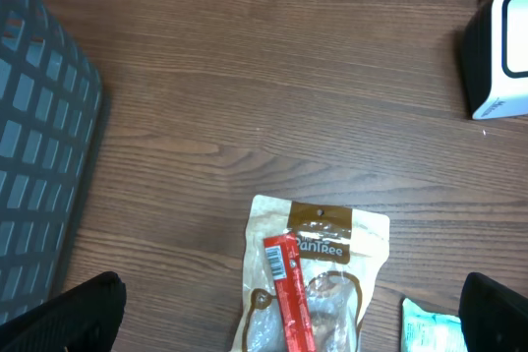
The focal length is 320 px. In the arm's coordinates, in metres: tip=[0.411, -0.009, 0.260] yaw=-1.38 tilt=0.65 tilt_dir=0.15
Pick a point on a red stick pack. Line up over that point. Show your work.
Red stick pack: at (281, 246)
Where the gripper would land: (280, 256)
Error right in the picture ≈ 0.001 m
Error up in the picture ≈ 0.010 m
Picture right, in the arm's axes = (cos(yaw), sin(yaw)) = (cos(-1.38), sin(-1.38)) = (0.190, -0.982)
Picture up, in the arm's axes = (-sin(yaw), cos(yaw)) = (0.982, 0.190)
Move = error right × picture right + error up × picture up = 0.001 × (0.190, -0.982) + 0.010 × (0.982, 0.190) = (0.010, 0.001) m
New position = tip + move = (0.411, -0.009) + (0.010, 0.001) = (0.421, -0.008) m
Distance to move = √(0.010² + 0.001²) = 0.010 m
Lined up before moving (within 0.02 m)? 0.010 < 0.02, so yes
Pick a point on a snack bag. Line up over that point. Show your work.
Snack bag: at (342, 234)
Where the gripper would land: (280, 256)
Error right in the picture ≈ 0.067 m
Error up in the picture ≈ 0.023 m
Picture right, in the arm's axes = (cos(yaw), sin(yaw)) = (cos(-1.38), sin(-1.38)) = (0.190, -0.982)
Picture up, in the arm's axes = (-sin(yaw), cos(yaw)) = (0.982, 0.190)
Move = error right × picture right + error up × picture up = 0.067 × (0.190, -0.982) + 0.023 × (0.982, 0.190) = (0.035, -0.061) m
New position = tip + move = (0.411, -0.009) + (0.035, -0.061) = (0.446, -0.070) m
Distance to move = √(0.035² + (-0.061)²) = 0.070 m
Lined up before moving (within 0.02 m)? 0.070 ≥ 0.02, so no
